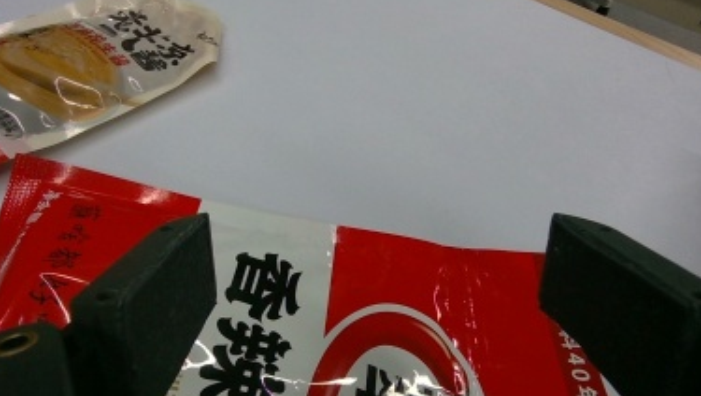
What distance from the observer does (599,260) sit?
0.079 metres

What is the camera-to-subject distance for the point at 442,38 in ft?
0.968

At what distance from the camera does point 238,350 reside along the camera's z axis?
132mm

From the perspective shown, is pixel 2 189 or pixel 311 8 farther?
pixel 311 8

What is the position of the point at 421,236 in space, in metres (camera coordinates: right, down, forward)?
(0.032, 0.017, 0.182)

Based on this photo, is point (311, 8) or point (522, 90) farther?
point (311, 8)

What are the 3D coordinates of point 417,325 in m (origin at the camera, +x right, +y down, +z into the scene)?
(0.025, 0.048, 0.153)

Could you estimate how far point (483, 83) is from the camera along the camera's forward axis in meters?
0.268

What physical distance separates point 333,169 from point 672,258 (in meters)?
0.172

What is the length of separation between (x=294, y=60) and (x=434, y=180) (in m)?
0.115

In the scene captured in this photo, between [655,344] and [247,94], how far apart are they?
0.204 metres

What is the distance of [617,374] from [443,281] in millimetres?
93

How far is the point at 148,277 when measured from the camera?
6.6 cm

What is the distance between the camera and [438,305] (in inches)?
6.29

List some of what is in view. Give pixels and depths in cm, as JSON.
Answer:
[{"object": "spouted pouch", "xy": [60, 58], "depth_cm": 18.8}, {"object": "red pouch", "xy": [397, 355], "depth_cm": 14.3}]

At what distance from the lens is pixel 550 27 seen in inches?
13.20

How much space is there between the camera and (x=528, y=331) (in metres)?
0.157

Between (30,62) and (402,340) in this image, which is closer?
(402,340)
